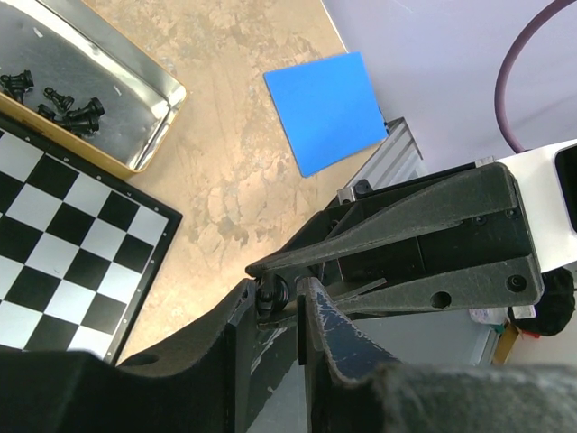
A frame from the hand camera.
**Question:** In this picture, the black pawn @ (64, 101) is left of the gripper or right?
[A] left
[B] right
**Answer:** [A] left

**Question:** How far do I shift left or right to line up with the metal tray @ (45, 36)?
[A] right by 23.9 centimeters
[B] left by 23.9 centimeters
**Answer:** [B] left by 23.9 centimeters

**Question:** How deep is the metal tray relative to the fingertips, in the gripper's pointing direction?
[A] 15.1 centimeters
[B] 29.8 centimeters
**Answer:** [B] 29.8 centimeters

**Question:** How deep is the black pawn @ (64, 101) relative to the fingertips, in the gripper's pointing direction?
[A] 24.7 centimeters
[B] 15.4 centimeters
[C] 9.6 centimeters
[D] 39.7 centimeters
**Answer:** [A] 24.7 centimeters

